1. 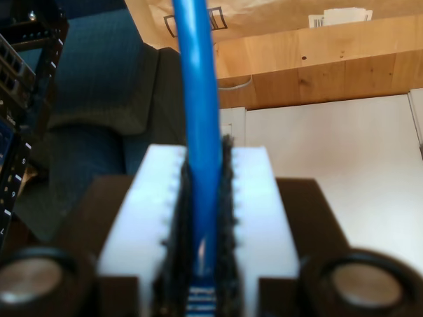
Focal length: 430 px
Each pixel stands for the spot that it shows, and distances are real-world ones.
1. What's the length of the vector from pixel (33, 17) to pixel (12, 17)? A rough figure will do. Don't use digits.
Four centimetres
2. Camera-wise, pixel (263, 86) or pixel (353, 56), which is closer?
Pixel (353, 56)
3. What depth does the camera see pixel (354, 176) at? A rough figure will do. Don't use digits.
Two hundred three centimetres
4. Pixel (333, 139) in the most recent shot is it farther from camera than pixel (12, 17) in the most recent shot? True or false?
True
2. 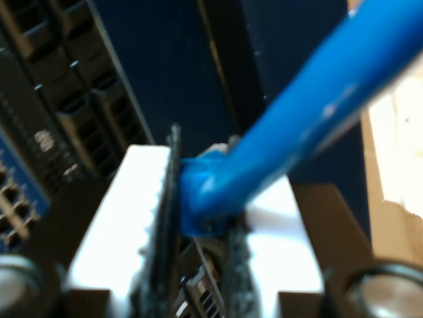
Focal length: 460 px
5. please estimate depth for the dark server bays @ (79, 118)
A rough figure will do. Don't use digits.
Thirty centimetres
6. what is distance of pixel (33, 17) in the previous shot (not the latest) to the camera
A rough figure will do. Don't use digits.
Sixty-three centimetres
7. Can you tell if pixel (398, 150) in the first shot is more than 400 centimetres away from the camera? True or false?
False
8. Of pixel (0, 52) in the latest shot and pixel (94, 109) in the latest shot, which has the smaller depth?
Pixel (0, 52) in the latest shot
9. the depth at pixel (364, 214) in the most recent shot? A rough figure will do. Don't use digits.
Forty-three centimetres
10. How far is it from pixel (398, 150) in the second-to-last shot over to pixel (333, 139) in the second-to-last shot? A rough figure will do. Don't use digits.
Thirty-one centimetres
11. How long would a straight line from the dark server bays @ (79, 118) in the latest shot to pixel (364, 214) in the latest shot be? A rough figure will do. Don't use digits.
Twenty-seven centimetres
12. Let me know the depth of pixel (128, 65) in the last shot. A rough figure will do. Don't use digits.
Thirty-five centimetres
